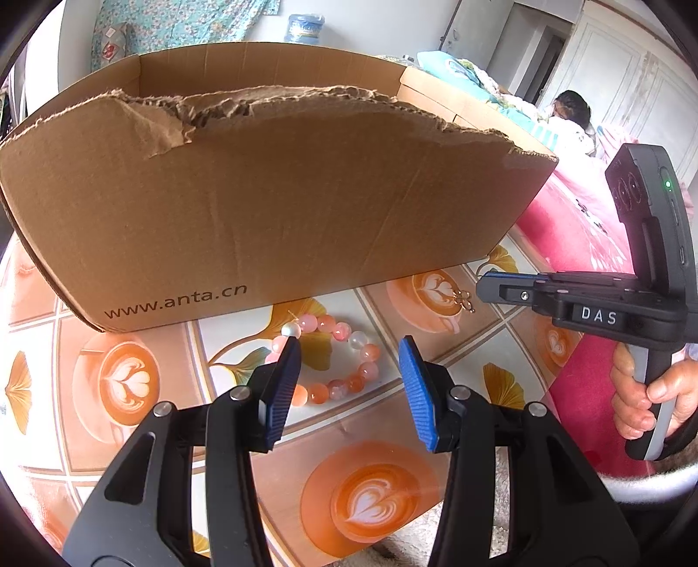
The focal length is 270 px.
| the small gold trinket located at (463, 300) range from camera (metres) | 0.182 |
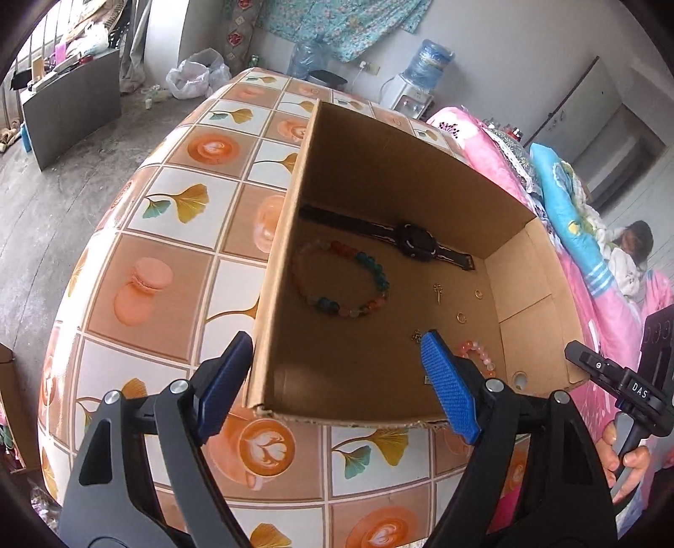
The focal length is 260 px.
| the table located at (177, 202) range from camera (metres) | 0.206 |
